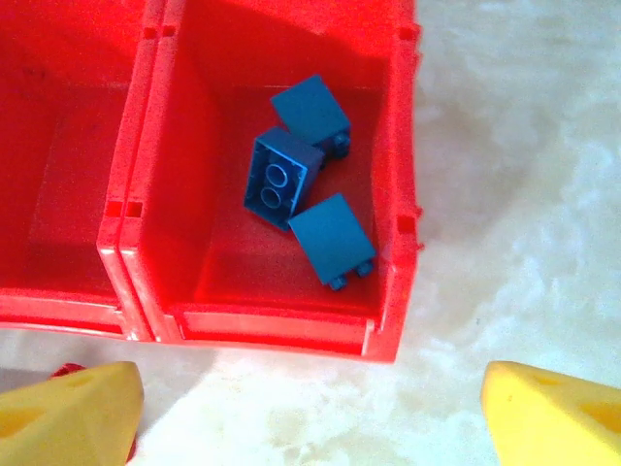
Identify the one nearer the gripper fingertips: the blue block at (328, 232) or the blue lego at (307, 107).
blue block

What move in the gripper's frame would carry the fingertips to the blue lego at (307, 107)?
left: 0.2 cm / up: 4.5 cm / forward: 15.6 cm

